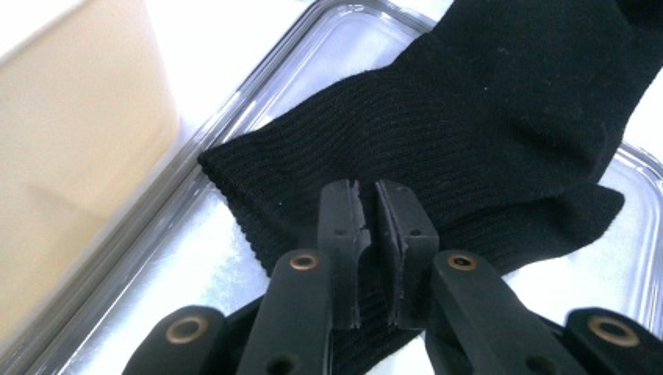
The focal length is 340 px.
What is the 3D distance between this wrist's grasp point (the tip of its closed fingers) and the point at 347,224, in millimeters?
33

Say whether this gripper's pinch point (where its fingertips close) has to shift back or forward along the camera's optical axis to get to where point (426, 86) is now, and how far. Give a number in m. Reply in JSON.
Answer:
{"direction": "forward", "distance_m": 0.033}

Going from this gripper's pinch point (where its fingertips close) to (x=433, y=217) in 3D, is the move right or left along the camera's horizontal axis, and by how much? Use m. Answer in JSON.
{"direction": "right", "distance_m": 0.024}

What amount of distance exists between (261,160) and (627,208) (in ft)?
0.56

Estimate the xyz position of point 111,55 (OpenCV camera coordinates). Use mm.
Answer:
(-51, -30, 77)

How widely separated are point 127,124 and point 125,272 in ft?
0.17

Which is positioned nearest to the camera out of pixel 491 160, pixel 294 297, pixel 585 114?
pixel 294 297

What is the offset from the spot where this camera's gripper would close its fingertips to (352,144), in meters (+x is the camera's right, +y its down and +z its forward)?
(-0.002, -0.023, 0.009)

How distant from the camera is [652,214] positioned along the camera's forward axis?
159mm

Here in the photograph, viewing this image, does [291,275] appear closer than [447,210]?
Yes

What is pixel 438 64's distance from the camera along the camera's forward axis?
5.97 inches

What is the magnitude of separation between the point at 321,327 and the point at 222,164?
66 millimetres

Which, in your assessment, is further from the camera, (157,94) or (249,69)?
(249,69)

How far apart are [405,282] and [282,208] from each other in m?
0.04

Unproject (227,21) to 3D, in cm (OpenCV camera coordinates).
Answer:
(-4.8, -7.7, 15.5)

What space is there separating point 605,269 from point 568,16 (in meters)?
0.13

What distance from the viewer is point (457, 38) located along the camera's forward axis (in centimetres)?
16.3

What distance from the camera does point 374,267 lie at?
3.73 inches

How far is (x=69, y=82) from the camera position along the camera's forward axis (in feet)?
0.23

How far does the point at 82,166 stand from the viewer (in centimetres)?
8.9

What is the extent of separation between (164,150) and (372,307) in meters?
0.09

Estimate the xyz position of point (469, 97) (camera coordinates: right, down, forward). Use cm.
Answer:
(6.1, -4.0, 14.9)

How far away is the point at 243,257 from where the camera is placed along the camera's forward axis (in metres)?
0.12

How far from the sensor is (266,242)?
100 mm

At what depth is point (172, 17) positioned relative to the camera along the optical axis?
0.15 m

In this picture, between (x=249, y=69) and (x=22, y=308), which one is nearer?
(x=22, y=308)

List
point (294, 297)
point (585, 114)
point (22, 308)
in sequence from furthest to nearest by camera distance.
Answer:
point (585, 114)
point (22, 308)
point (294, 297)
